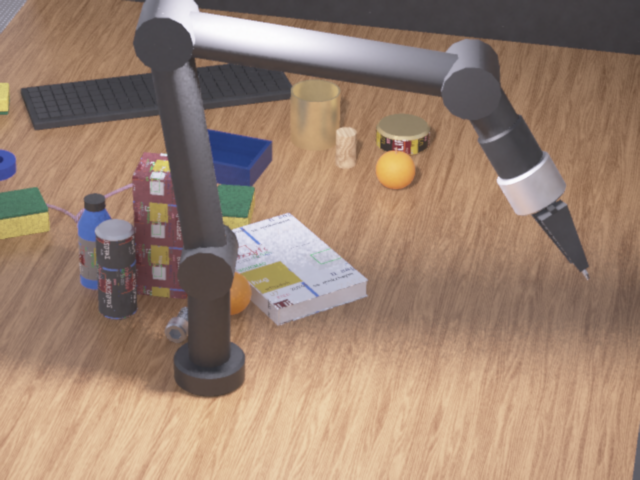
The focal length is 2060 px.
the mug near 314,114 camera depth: 11 feet
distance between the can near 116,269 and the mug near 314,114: 2 feet
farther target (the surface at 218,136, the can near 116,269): the surface at 218,136
